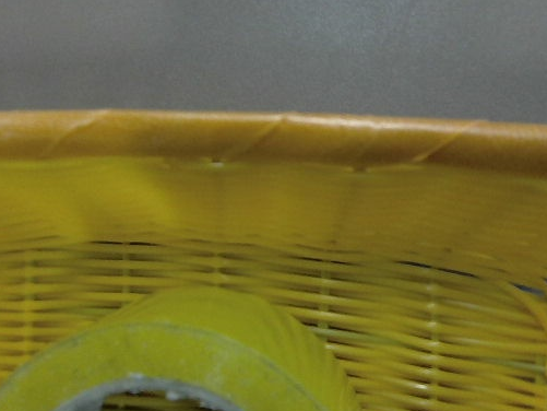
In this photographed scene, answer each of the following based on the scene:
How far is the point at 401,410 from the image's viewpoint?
0.575 ft

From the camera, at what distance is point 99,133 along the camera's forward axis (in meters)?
0.118

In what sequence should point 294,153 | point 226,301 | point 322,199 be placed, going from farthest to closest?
1. point 226,301
2. point 322,199
3. point 294,153

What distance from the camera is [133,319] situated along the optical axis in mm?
136

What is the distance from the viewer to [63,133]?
118 millimetres

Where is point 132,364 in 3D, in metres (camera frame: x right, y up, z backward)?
(-0.036, -0.040, -0.131)

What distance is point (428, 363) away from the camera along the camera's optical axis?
0.173 meters

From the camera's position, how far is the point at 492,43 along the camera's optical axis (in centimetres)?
18.1

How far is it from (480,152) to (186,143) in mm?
68

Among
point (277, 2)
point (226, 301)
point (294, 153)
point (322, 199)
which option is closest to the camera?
point (294, 153)

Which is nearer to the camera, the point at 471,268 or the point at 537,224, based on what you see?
the point at 537,224

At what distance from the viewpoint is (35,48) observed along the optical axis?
0.196m

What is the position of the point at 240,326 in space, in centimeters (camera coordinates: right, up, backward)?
(-0.9, -3.4, -14.3)

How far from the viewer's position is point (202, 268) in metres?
0.177

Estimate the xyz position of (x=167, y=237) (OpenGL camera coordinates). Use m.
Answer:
(-0.036, -0.011, -0.175)

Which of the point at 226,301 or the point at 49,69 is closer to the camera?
the point at 226,301

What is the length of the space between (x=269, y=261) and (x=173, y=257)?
0.110 ft

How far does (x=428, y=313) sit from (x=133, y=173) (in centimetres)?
10.9

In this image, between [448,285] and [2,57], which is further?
[2,57]

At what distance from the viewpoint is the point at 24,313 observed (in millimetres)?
182

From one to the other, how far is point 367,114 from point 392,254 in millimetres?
52

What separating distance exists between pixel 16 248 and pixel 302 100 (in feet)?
0.376
